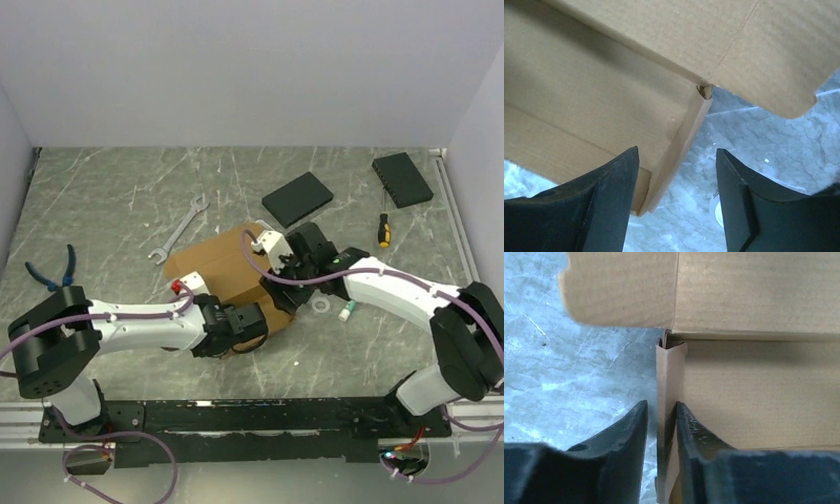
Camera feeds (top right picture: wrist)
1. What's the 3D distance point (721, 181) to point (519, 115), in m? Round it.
about 0.17m
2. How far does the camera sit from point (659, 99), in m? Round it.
about 0.19m
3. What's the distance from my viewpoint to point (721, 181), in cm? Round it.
about 12cm
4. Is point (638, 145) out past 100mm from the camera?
yes
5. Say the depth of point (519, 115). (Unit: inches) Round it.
about 7in
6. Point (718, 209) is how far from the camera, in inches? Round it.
about 8in
